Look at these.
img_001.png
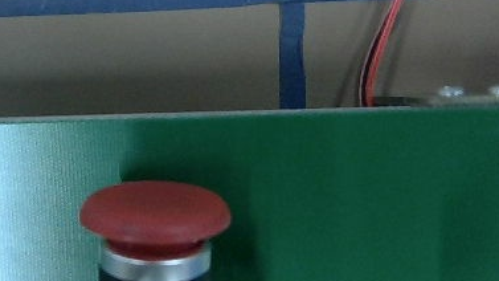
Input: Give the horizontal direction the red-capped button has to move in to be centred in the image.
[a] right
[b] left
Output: [a]
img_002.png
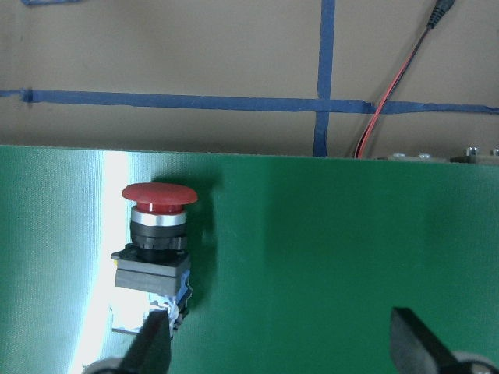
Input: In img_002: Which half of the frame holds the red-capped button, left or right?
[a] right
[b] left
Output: [b]
